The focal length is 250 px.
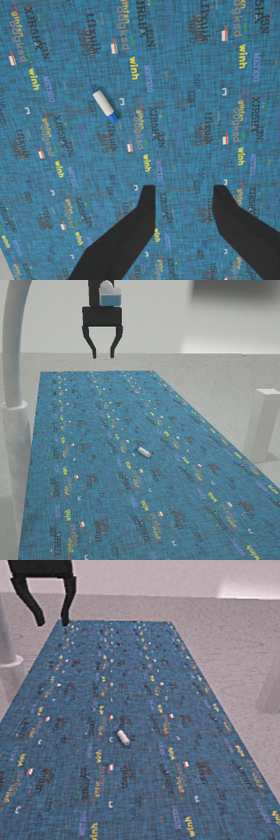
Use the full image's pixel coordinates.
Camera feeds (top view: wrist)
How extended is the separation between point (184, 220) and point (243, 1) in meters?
0.373

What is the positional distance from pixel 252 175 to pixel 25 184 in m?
0.414

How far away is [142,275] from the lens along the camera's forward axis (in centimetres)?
54.0

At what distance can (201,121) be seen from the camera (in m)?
0.400

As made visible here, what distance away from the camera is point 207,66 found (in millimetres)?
369

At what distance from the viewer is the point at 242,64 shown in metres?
0.361

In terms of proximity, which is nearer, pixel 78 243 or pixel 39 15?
pixel 39 15

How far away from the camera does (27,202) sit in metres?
0.502

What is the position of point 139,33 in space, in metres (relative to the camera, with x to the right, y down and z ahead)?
(-0.001, -0.152, 0.365)

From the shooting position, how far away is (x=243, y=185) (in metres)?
0.433

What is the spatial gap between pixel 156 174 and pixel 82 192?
0.145 meters

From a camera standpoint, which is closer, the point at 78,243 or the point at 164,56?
the point at 164,56

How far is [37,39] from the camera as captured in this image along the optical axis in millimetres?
386

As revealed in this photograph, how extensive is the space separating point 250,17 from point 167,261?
0.468 metres

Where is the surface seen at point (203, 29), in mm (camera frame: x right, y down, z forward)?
(90, -156, 351)

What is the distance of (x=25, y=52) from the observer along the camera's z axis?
39.5cm
